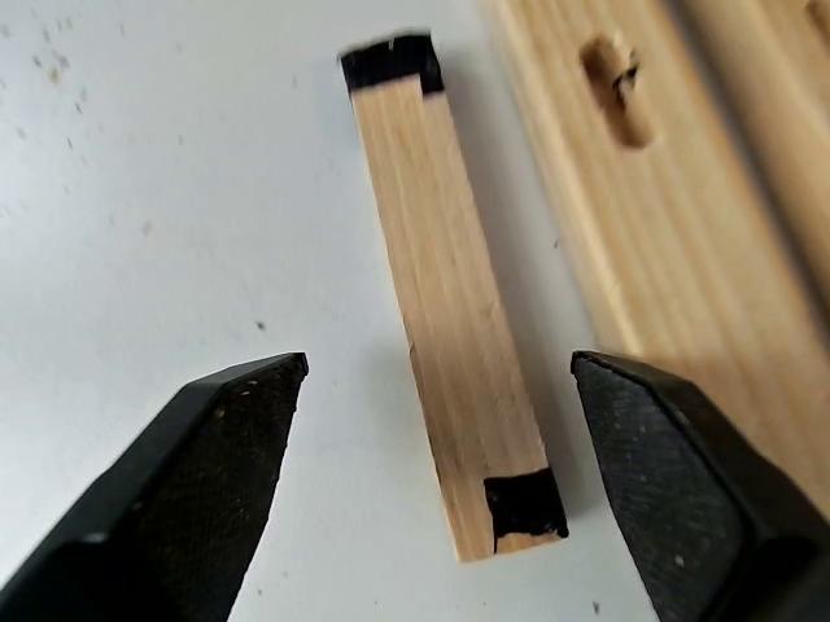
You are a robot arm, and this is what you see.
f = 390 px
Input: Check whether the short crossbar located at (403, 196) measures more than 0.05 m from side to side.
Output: Nope.
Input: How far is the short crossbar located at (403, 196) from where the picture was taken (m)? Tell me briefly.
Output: From the viewpoint of this photo, the short crossbar located at (403, 196) is 0.107 m away.
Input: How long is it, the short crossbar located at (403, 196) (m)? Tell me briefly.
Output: The length of the short crossbar located at (403, 196) is about 0.140 m.
